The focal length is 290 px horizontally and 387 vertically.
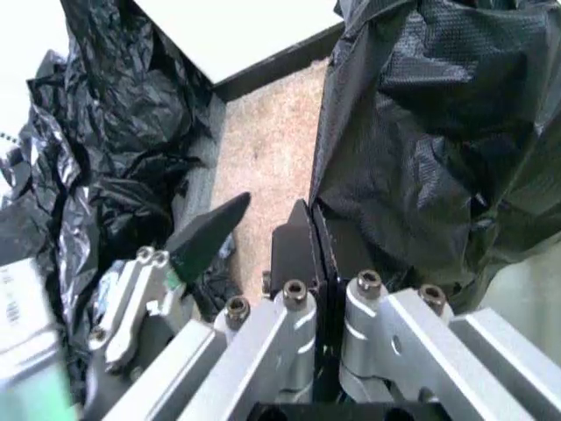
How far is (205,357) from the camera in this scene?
0.232 ft

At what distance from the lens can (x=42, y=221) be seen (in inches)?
27.68

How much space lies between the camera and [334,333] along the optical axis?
0.098m

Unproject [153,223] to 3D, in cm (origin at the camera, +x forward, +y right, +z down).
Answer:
(69.7, -30.5, 2.2)

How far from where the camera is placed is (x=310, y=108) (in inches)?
23.40

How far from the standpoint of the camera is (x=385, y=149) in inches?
5.14

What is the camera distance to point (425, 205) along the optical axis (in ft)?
0.438

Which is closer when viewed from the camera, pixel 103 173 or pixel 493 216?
pixel 493 216

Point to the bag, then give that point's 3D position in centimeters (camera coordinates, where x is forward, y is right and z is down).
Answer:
(411, 131), at (13.1, 6.2, -2.8)

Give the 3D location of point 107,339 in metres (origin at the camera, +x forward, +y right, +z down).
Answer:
(0.129, -0.078, 0.044)

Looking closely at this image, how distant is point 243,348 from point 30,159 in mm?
1031

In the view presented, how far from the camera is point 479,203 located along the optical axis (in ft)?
0.454

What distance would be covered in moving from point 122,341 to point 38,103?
0.808 meters

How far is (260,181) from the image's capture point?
0.626 m

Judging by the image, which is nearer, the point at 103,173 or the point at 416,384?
the point at 416,384

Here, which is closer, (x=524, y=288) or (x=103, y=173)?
(x=524, y=288)

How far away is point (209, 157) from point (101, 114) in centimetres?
25.2

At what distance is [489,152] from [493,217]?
28 mm
